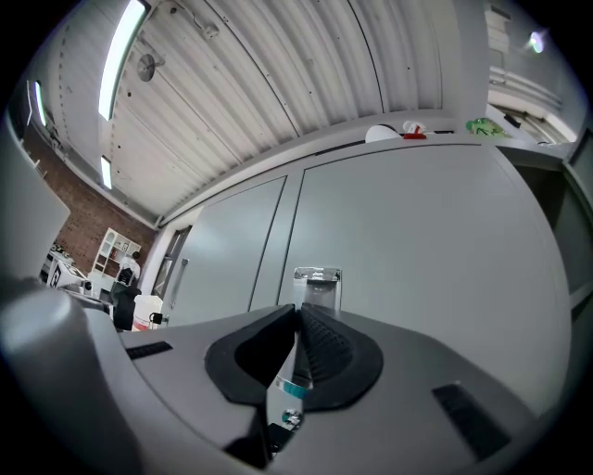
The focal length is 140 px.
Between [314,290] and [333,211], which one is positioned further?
[333,211]

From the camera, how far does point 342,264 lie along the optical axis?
0.358 ft

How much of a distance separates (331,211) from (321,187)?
42 mm

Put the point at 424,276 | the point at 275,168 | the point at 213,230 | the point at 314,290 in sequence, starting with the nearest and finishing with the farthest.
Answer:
the point at 424,276, the point at 314,290, the point at 213,230, the point at 275,168

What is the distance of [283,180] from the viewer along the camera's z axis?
0.212 meters

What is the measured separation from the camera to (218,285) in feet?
0.542

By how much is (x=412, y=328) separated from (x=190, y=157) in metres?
2.193

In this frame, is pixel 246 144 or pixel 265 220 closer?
pixel 265 220

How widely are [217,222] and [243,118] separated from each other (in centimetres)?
129.0

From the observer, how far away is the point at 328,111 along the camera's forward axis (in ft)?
2.861

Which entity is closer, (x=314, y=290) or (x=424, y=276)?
(x=424, y=276)

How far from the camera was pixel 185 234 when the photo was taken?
2.542 meters

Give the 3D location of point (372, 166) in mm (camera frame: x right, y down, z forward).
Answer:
(88, -83, 145)

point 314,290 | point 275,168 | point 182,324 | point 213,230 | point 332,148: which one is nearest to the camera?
point 314,290

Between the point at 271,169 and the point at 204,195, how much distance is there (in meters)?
1.180

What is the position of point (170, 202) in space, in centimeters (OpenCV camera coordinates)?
(-277.9, -73.5, 238.4)

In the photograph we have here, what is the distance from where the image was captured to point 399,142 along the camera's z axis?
0.142 meters

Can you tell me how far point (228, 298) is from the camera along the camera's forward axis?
0.480 feet

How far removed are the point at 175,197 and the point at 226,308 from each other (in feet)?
10.459

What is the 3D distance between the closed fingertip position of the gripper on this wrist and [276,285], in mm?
25

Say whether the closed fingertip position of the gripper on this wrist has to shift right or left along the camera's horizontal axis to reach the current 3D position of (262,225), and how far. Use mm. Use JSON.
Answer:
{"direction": "left", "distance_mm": 38}

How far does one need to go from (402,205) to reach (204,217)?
1.240 ft

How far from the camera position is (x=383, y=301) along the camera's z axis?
8.2cm

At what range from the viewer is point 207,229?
26.1 cm

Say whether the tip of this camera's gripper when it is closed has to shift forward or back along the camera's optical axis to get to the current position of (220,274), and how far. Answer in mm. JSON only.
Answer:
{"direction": "forward", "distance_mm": 67}

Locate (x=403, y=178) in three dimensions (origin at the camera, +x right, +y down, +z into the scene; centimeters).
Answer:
(10.9, -6.0, 11.8)

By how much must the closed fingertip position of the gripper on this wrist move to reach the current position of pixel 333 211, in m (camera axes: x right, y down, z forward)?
(0.043, -0.078, 0.033)
